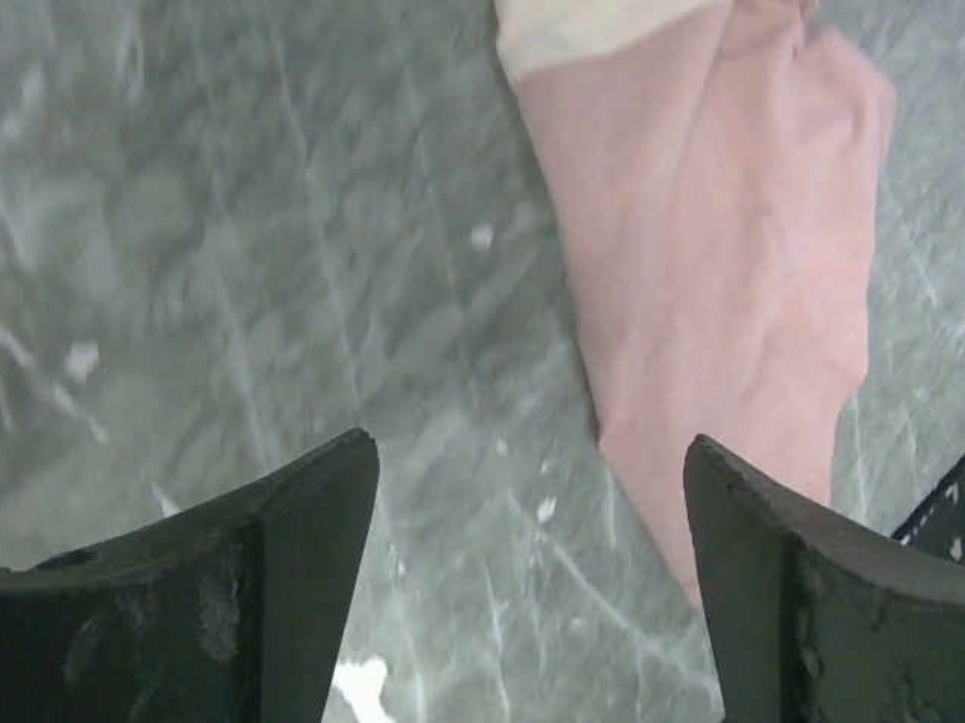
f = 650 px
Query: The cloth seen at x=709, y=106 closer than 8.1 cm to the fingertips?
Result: No
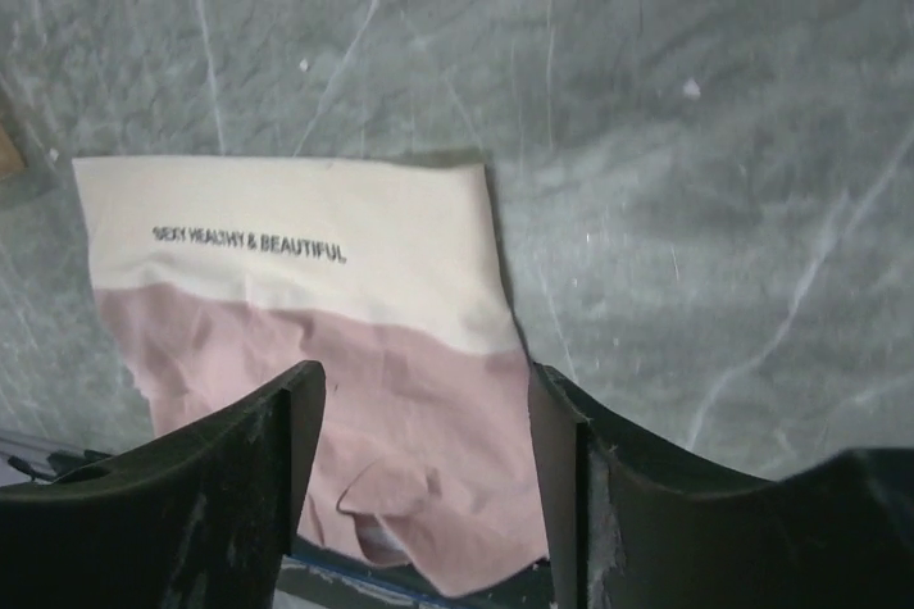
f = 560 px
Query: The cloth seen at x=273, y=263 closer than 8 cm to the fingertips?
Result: No
